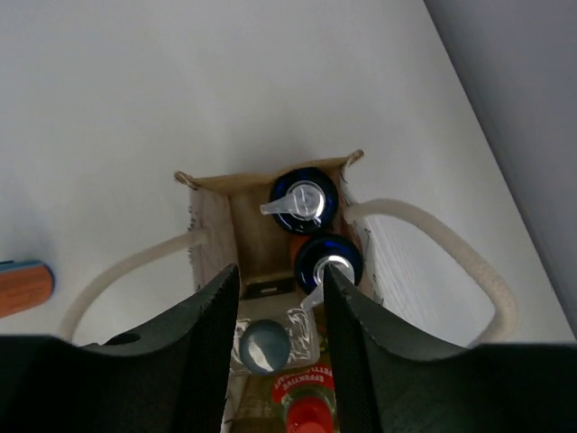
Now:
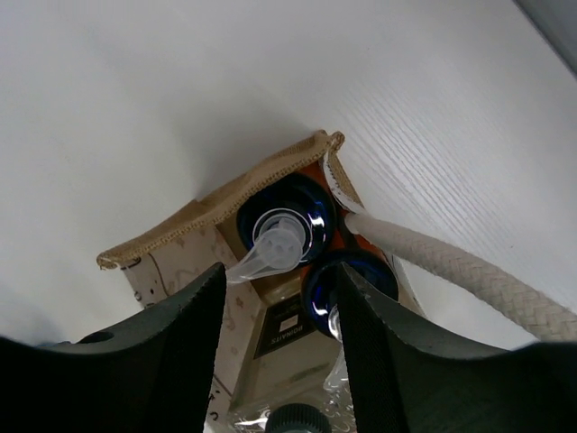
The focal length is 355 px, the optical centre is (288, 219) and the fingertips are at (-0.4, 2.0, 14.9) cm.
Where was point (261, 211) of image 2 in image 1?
[295, 180]
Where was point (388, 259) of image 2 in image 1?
[362, 249]
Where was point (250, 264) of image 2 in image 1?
[281, 204]
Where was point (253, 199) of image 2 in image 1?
[290, 174]
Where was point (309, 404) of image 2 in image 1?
[278, 322]
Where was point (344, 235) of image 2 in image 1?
[339, 224]
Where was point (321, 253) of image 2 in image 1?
[319, 230]
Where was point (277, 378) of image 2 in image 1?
[257, 308]
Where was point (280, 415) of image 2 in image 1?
[257, 326]
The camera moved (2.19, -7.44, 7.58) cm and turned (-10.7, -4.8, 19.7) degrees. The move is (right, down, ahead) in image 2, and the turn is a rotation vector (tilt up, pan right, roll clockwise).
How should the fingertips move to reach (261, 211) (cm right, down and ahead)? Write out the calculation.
Match in image 1: (295, 180)
Lens distortion: small
Corrected for the turn = (295, 180) rotated by (10.7, 4.8, -19.7) degrees = (299, 106)
Parallax in y = 106 − 211 = -105 px
Pixels from centre = 106 − 219 = -113 px
Depth = (focal length × move down − pixels from centre × move ahead) / parallax = (355 × (-7.44) − (-113) × 7.58) / (-105) = (-2641.2 − (-856.54)) / (-105) = -1784.66 / (-105) = 17.0 cm
Right of the camera = (x − centre x) × depth / focal length = (261 − 288) × 17.0 / 355 = -1.3 cm
Down from the camera = (y − centre y) × depth / focal length = (211 − 219) × 17.0 / 355 = -0.4 cm
Offset = (right, down, depth) − fingertips = (-1.3, -0.4, 17.0) − (-0.4, 2.0, 14.9) = (-0.9, -2.4, 2.1) cm
Between the fingers? no
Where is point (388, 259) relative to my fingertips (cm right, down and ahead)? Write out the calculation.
Match in image 1: (362, 249)
Lens distortion: small
Corrected for the turn = (362, 249) rotated by (10.7, 4.8, -19.7) degrees = (388, 151)
Parallax in y = 151 − 259 = -108 px
Pixels from centre = 151 − 219 = -68 px
Depth = (focal length × move down − pixels from centre × move ahead) / parallax = (355 × (-7.44) − (-68) × 7.58) / (-108) = (-2641.2 − (-515.44)) / (-108) = -2125.76 / (-108) = 19.7 cm
Right of the camera = (x − centre x) × depth / focal length = (388 − 288) × 19.7 / 355 = 5.5 cm
Down from the camera = (y − centre y) × depth / focal length = (259 − 219) × 19.7 / 355 = 2.2 cm
Offset = (right, down, depth) − fingertips = (5.5, 2.2, 19.7) − (-0.4, 2.0, 14.9) = (5.9, 0.2, 4.8) cm
Between the fingers? no
